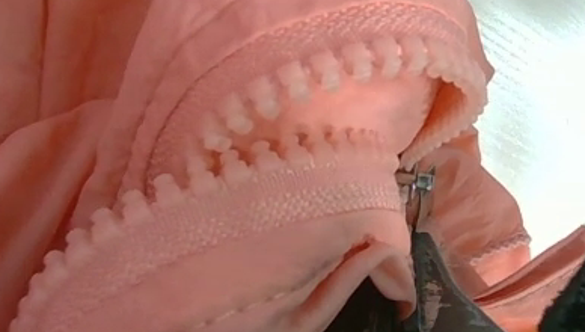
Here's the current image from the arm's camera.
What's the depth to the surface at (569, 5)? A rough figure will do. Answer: Approx. 20 cm.
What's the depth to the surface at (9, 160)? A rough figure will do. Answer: Approx. 10 cm.
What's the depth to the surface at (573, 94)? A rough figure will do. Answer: Approx. 20 cm.
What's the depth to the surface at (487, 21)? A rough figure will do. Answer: Approx. 18 cm.
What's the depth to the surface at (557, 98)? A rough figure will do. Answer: Approx. 20 cm.
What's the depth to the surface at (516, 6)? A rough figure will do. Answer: Approx. 19 cm.
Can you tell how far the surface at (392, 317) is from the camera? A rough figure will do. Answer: Approx. 9 cm.
